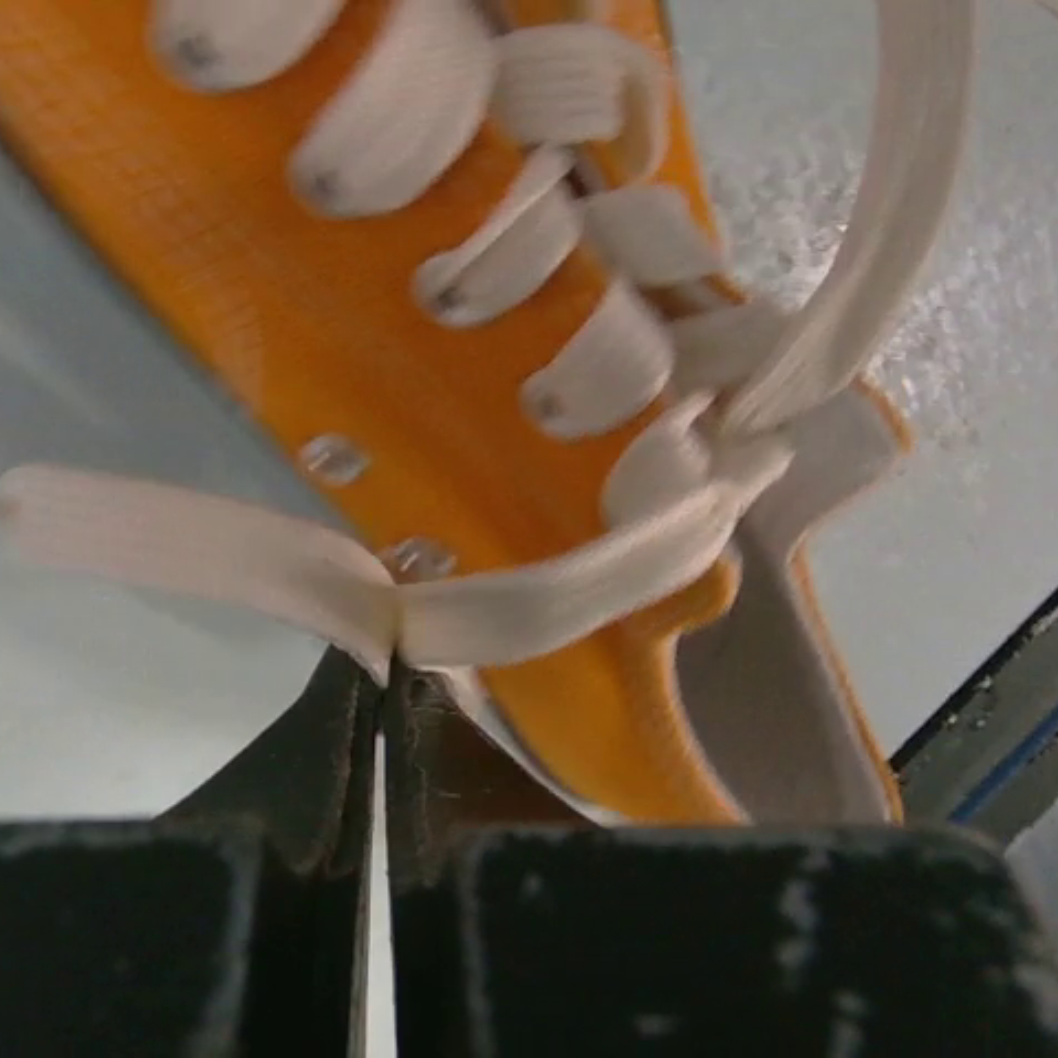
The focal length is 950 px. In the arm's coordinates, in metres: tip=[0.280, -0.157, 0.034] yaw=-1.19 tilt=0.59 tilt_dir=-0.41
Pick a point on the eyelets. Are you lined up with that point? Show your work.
Eyelets: pixel (333, 459)
Going straight down, the gripper lands at: (318, 568)
Gap right in the image: about -0.010 m
Gap up in the image: about 0.036 m
Image right, in the arm's axes = (cos(yaw), sin(yaw)) = (cos(-1.19), sin(-1.19)) = (0.372, -0.928)
Image up, in the arm's axes = (-sin(yaw), cos(yaw)) = (0.928, 0.372)
Move = gap right * image right + gap up * image up = -0.010 * (0.372, -0.928) + 0.036 * (0.928, 0.372) = (0.030, 0.023) m
Goal = tip + move = (0.280, -0.157) + (0.030, 0.023) = (0.310, -0.134) m
Length of the move = sqrt(0.030^2 + 0.023^2) = 0.038 m
Lined up (within 0.02 m)? 0.038 >= 0.02, so no
